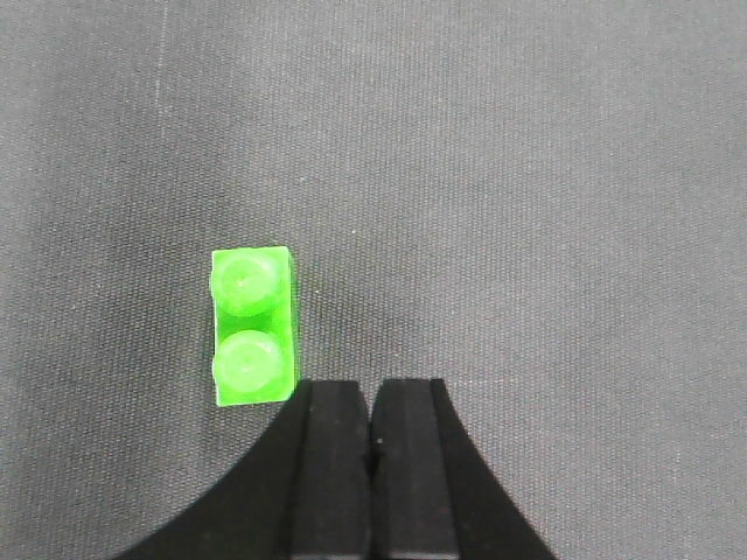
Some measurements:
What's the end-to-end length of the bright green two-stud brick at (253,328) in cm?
5.6 cm.
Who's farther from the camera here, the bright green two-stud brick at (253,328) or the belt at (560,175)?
The belt.
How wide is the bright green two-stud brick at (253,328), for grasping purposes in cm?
3.0 cm.
